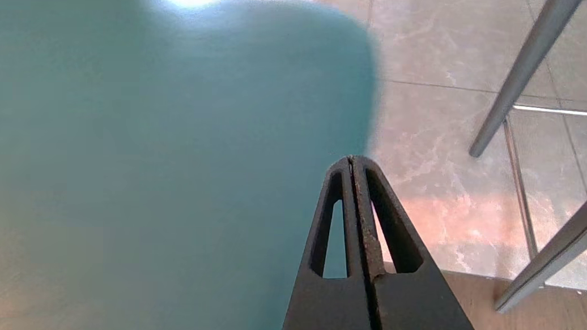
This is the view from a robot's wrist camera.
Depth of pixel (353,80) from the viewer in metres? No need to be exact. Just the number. 0.24
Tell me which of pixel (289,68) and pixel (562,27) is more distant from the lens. pixel (562,27)
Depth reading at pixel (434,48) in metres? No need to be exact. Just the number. 1.26
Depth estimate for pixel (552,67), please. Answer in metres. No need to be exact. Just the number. 1.17
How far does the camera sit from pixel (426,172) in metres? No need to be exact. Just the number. 0.94
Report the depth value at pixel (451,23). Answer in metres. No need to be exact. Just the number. 1.34
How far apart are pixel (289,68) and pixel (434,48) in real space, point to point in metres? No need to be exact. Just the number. 1.18
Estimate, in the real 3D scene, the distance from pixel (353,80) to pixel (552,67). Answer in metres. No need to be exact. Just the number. 1.29
